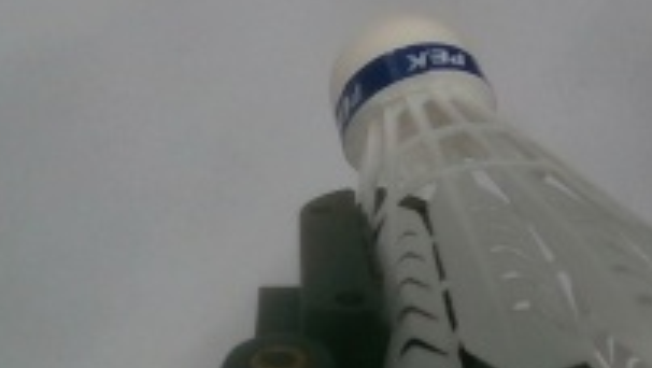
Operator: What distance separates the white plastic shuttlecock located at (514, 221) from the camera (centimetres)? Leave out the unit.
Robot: 9.0
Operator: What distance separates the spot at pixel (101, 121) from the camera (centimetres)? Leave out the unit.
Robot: 21.5
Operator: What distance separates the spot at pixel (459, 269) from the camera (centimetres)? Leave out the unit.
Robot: 8.5
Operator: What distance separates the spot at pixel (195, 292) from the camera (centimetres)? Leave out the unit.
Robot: 20.8
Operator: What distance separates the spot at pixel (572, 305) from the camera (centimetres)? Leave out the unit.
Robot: 8.3
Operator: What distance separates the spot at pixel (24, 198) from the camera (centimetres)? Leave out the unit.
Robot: 19.7
